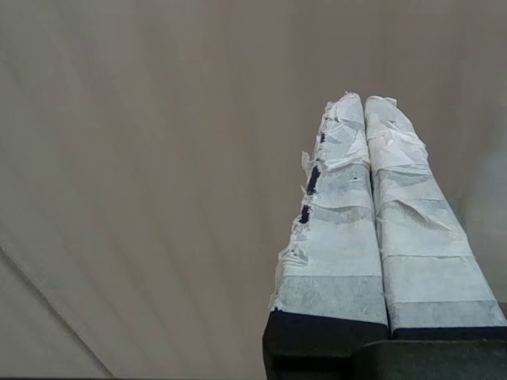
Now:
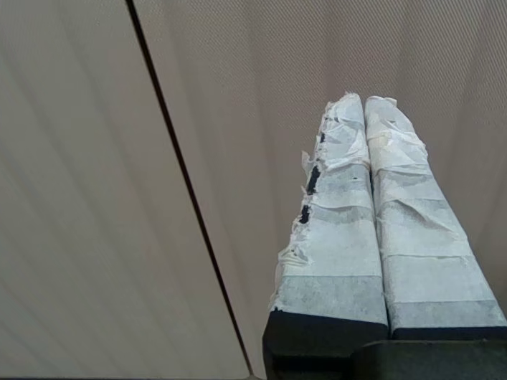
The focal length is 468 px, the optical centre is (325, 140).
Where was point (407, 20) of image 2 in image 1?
[58, 23]
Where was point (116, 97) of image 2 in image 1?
out of view
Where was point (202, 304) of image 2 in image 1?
[22, 308]
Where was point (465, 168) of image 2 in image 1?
[203, 174]
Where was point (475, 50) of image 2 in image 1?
[145, 54]
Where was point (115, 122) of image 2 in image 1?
out of view
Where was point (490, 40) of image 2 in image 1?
[156, 44]
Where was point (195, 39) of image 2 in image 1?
out of view
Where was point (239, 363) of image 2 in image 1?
[95, 367]
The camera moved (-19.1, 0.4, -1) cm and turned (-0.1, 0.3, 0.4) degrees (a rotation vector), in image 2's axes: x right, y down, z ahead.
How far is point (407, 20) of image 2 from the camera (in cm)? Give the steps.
In image 1: (58, 23)
Lens distortion: small
Without the rotation = (58, 23) rotated by (0.1, -0.3, -0.4) degrees = (54, 24)
Disparity in x = 54 − 407 = -353 px
Pixels from centre = 54 − 325 = -271 px
Depth = (focal length × move right − pixels from centre × move ahead) / disparity = (468 × (-19.1) − (-271) × (-1)) / (-353) = (-8938.8 − 271) / (-353) = -9209.8 / (-353) = 26.1 cm
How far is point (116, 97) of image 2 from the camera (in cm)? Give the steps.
In image 1: out of view, so can't triangulate
Depth by eye ≈ 29.5 cm
